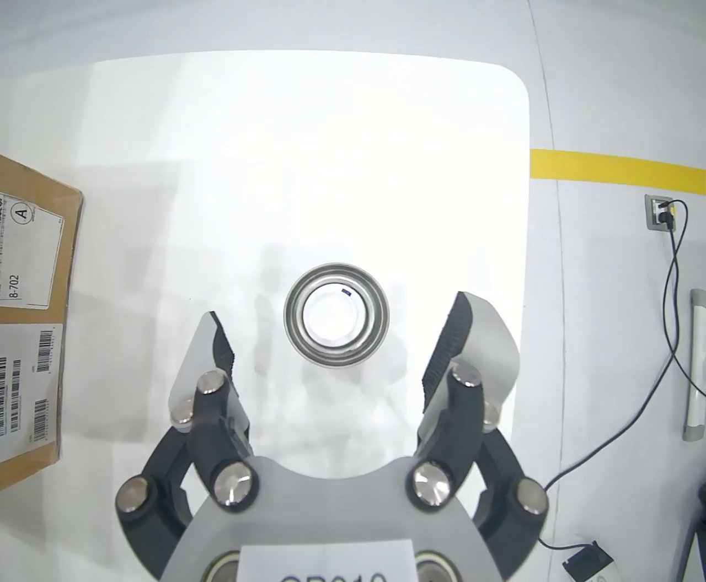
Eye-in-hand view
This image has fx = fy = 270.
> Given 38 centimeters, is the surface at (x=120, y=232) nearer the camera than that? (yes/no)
Yes
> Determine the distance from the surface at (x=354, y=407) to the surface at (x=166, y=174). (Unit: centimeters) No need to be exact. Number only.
24
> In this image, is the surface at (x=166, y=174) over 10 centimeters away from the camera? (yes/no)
Yes
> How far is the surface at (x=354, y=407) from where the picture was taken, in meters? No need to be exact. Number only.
0.20
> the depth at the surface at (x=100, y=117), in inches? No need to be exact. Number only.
8
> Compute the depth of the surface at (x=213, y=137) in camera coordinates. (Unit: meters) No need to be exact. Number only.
0.21
